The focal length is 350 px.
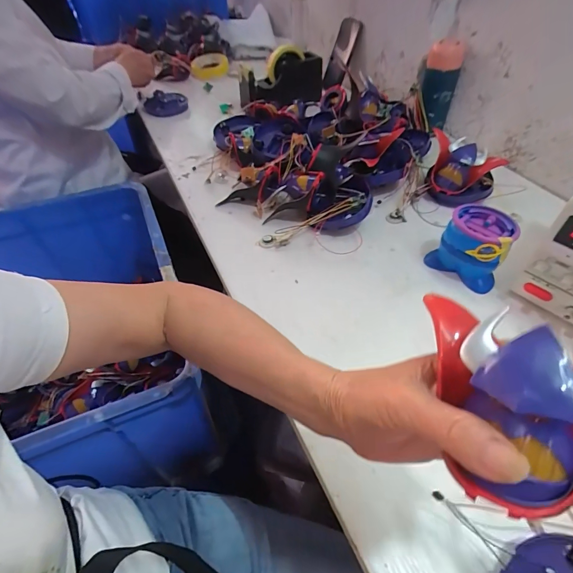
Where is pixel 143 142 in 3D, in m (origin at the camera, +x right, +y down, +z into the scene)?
(-0.448, -0.450, 1.085)

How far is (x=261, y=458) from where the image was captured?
0.781m

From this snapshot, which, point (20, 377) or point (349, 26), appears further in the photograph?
point (349, 26)

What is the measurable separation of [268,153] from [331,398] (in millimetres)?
505

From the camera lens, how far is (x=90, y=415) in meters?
0.377

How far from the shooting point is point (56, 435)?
0.366 m

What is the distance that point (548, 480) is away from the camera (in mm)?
159

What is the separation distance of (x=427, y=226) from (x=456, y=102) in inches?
14.43

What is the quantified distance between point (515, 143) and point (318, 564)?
761 millimetres

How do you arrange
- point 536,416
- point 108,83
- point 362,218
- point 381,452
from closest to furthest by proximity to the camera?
1. point 536,416
2. point 381,452
3. point 362,218
4. point 108,83

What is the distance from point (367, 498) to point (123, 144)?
117.6cm

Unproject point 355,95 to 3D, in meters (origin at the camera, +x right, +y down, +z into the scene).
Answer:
(0.123, -0.341, 0.618)

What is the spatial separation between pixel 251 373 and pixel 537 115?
0.680 m

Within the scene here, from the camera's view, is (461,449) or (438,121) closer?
(461,449)

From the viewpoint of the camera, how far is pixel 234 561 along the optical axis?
0.392 metres

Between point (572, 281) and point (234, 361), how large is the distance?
1.282 feet

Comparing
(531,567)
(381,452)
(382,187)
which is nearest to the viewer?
(381,452)

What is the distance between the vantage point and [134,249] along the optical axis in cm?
72.2

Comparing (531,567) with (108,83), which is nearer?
(531,567)

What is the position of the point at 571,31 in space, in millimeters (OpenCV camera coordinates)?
(440, -392, 534)

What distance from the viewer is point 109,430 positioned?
0.414 metres

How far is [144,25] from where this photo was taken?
113.0cm

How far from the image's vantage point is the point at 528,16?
1.899ft
